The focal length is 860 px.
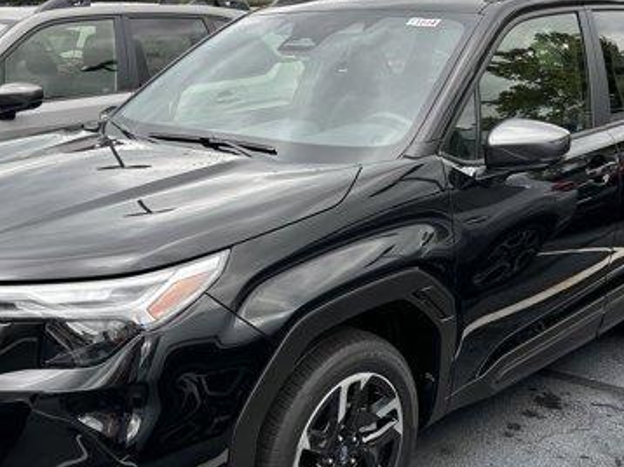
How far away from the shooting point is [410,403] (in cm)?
280

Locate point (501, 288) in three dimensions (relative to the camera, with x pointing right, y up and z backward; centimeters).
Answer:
(67, -20, -309)

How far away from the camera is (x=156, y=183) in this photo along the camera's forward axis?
262 cm

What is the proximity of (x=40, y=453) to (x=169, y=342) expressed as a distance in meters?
0.42

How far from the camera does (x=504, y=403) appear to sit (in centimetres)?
398

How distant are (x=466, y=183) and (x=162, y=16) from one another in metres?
3.98

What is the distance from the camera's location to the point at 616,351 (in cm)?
466

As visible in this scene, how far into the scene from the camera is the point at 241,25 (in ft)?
13.3

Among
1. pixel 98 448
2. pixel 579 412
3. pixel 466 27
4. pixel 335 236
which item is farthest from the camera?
pixel 579 412

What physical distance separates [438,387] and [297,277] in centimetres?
86

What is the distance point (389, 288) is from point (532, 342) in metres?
1.05

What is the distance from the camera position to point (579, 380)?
4.27 metres

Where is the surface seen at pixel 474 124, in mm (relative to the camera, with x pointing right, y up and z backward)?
(560, 374, -3028)

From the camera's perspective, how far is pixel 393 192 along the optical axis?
267 cm

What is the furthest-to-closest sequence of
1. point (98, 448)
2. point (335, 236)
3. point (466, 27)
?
point (466, 27)
point (335, 236)
point (98, 448)

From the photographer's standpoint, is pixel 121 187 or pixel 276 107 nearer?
pixel 121 187

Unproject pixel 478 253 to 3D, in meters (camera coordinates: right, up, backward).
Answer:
(0.56, -0.07, -2.95)

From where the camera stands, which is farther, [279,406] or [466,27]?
[466,27]

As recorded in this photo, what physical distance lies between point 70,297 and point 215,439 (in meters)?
0.52

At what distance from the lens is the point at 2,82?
5278 millimetres

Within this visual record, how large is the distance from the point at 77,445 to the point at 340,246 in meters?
0.91

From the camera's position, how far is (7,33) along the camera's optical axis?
5386 millimetres

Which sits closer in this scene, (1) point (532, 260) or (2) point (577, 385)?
(1) point (532, 260)
